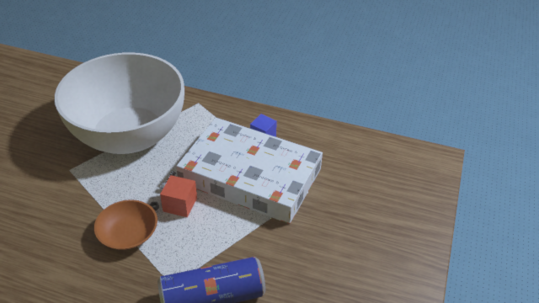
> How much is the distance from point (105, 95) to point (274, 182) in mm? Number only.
367
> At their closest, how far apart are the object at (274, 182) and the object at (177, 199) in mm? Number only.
15
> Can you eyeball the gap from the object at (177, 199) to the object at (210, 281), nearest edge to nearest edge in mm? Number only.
117
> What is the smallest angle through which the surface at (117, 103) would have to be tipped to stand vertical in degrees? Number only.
44
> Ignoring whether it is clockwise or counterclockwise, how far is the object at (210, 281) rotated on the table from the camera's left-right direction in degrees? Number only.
15
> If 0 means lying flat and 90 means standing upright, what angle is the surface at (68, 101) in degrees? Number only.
73
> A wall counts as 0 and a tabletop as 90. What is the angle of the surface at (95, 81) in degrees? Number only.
20
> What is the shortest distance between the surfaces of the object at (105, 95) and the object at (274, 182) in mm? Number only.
47
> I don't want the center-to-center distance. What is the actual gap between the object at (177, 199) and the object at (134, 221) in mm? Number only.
16
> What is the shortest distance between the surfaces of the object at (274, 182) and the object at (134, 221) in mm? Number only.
73
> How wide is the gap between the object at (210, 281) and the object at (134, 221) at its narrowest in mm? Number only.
70
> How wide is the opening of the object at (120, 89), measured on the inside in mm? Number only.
196
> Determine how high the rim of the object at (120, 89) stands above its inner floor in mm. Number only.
86
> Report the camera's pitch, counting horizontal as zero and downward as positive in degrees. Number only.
45
